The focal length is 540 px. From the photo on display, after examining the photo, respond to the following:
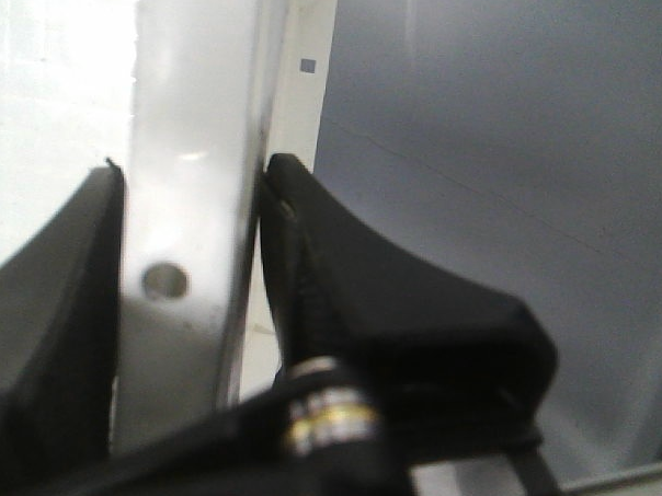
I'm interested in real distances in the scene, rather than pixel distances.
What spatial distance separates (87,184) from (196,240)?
3.2cm

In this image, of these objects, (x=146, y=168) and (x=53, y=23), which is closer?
(x=146, y=168)

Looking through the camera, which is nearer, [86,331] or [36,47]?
[86,331]

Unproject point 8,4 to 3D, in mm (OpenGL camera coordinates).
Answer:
(-153, 116, -255)

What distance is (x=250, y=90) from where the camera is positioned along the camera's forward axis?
0.09 meters

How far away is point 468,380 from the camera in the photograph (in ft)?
0.21

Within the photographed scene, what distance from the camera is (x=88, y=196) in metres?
0.10

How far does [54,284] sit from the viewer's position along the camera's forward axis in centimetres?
7.8

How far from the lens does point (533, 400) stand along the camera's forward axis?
0.219 feet

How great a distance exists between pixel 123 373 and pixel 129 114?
210mm

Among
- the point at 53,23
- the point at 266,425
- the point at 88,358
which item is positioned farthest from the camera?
the point at 53,23

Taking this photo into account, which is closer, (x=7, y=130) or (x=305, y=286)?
(x=305, y=286)

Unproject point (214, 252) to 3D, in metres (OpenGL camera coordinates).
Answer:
(-0.020, -0.001, -0.093)

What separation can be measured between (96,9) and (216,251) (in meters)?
0.22

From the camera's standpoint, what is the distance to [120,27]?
0.860 ft

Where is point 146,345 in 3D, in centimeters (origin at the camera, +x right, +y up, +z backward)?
(-3.2, -1.7, -9.4)

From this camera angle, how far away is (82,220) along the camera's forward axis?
0.315ft

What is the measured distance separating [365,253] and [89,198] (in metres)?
0.06

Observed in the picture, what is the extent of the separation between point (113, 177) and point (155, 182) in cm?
2.4

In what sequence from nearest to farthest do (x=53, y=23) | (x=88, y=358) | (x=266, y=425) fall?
(x=266, y=425), (x=88, y=358), (x=53, y=23)

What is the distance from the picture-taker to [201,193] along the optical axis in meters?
0.09

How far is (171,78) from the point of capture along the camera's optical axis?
0.294 feet

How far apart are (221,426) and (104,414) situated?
0.04 meters
